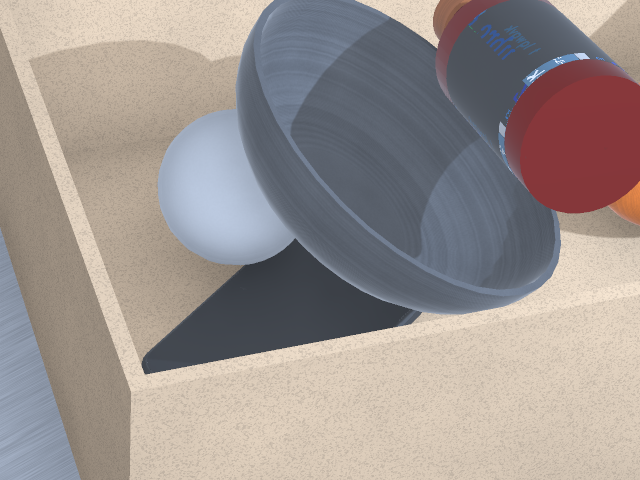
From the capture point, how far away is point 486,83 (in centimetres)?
73.0

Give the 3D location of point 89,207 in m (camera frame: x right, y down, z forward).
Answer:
(-0.100, -0.014, 0.829)

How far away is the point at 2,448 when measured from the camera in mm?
728

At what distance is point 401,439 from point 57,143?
0.525 ft

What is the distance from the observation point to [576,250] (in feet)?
2.732

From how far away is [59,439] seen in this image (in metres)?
0.734

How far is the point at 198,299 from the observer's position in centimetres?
79.2

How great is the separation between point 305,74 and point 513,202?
10.1 cm

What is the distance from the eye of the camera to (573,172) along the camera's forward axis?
2.341ft

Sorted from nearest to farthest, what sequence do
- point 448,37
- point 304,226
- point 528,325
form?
point 528,325
point 304,226
point 448,37

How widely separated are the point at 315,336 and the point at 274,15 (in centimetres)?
13.0

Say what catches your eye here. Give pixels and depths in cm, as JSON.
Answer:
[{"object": "bowl", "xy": [384, 163], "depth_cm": 79.9}]

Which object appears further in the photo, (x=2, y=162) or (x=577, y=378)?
(x=2, y=162)

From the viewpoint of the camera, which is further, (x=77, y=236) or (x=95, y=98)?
(x=95, y=98)

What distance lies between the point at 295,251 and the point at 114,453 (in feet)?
0.620

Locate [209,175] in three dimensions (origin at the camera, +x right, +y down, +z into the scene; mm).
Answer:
(-44, -26, 759)

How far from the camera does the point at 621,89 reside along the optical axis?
702 mm

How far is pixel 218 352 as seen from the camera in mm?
759
